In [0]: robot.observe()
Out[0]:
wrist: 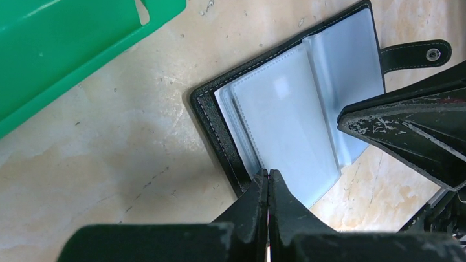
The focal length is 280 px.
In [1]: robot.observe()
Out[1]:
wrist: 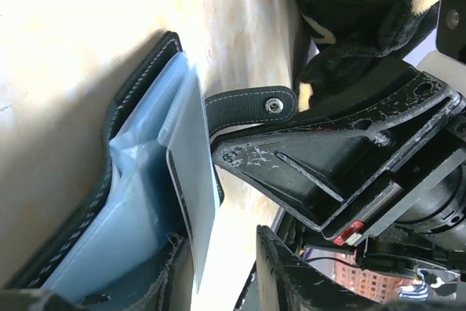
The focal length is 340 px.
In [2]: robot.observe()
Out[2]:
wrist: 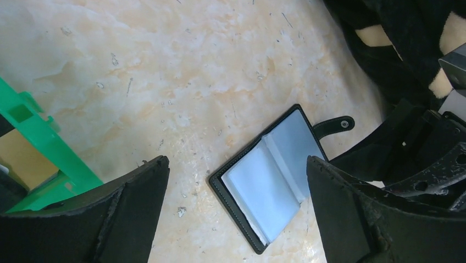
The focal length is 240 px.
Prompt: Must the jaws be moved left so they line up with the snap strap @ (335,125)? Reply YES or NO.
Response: NO

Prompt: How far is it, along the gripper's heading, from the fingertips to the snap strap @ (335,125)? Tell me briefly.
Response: About 5 inches, forward only.

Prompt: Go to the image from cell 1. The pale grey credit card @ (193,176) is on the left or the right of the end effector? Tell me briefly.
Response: Left, judging by the image.

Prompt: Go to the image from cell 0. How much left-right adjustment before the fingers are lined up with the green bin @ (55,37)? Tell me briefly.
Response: Roughly 2 inches left.

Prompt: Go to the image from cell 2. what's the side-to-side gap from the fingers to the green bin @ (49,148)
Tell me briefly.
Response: Best guess: 4 inches left.

